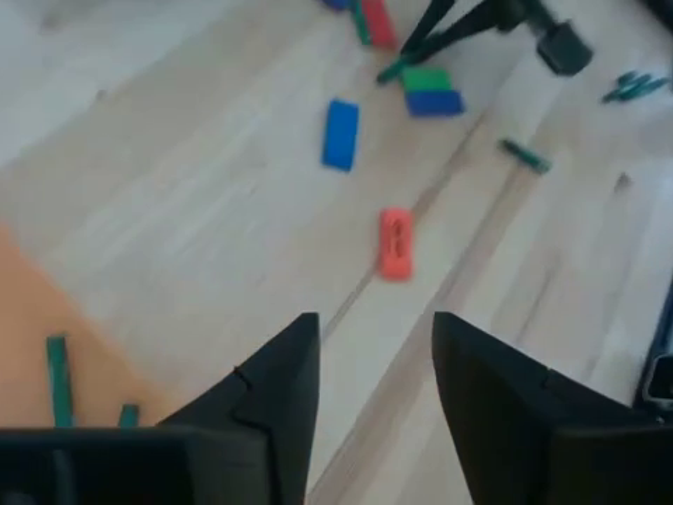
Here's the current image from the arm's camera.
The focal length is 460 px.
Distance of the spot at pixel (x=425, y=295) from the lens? 306 mm
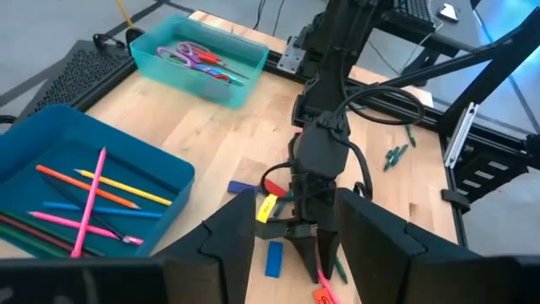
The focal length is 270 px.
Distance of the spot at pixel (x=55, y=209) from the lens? 379 mm
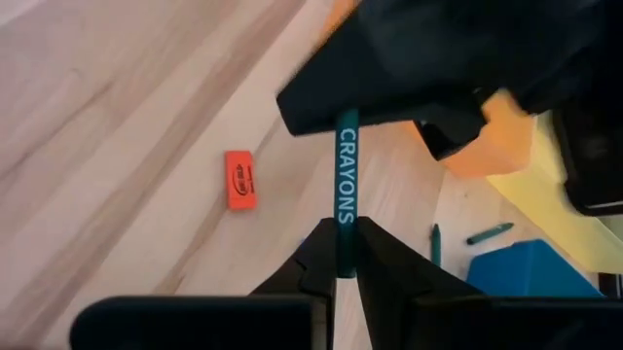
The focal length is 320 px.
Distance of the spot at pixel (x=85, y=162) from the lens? 203 mm
